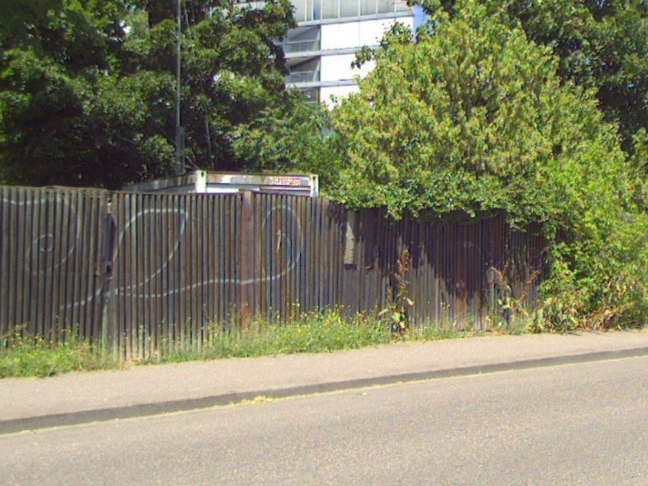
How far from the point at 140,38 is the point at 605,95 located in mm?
15455

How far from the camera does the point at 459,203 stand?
41.9 ft

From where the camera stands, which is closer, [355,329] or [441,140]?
[355,329]

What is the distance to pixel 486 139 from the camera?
1767 cm

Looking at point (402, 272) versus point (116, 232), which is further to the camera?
point (402, 272)

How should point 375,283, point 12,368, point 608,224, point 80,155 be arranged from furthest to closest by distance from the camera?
point 80,155, point 608,224, point 375,283, point 12,368

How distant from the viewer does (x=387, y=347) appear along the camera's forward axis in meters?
10.8

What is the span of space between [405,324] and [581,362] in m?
3.15

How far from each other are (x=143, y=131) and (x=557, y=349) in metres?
23.0

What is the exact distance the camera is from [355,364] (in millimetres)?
9577

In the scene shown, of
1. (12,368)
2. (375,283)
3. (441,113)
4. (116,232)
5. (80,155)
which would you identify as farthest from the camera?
(80,155)

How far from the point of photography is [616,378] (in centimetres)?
910

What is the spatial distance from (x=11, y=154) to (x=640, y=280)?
24.8 meters

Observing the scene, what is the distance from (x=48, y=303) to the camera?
9.64 metres

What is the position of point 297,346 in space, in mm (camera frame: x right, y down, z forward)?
(-337, 1288, 10719)

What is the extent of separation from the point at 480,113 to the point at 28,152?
18786mm

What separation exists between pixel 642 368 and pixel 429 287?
4.10 metres

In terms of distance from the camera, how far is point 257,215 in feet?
36.9

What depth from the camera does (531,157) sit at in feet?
57.3

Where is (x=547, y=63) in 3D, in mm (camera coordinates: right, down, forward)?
(5773, -4452, 21073)

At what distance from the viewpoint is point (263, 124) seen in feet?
107

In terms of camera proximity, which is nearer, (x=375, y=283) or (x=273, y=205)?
(x=273, y=205)

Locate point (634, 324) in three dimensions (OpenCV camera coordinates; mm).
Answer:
(5312, 1328, 14015)
